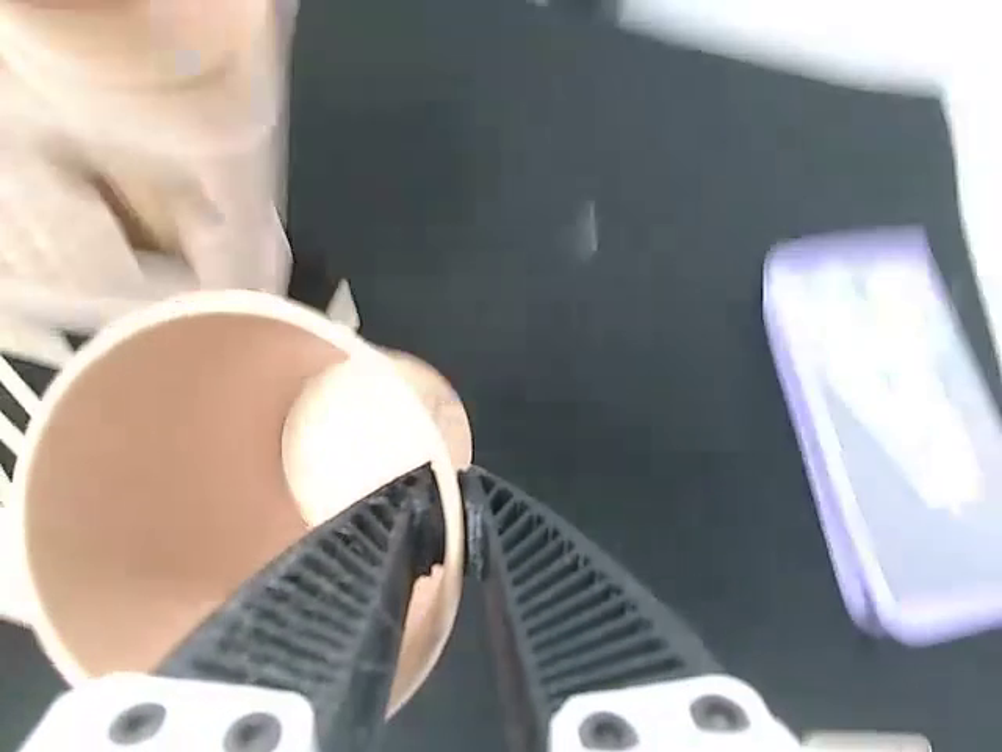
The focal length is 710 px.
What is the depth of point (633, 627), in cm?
9.2
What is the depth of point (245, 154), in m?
0.227
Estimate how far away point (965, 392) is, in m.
0.432
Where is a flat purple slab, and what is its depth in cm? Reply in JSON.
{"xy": [885, 433], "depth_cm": 40.7}
